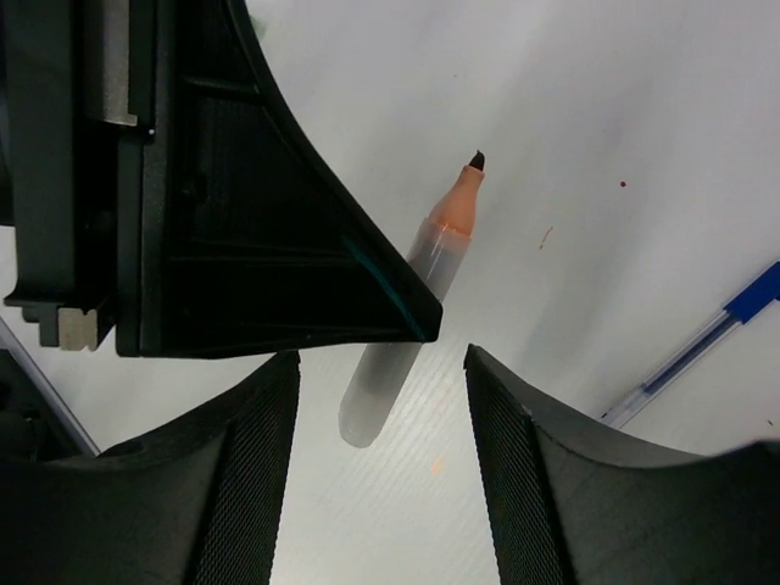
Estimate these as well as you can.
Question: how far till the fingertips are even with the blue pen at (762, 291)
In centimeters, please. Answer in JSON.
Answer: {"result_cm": 5.0}

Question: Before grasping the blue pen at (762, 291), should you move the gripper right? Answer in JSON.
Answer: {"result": true}

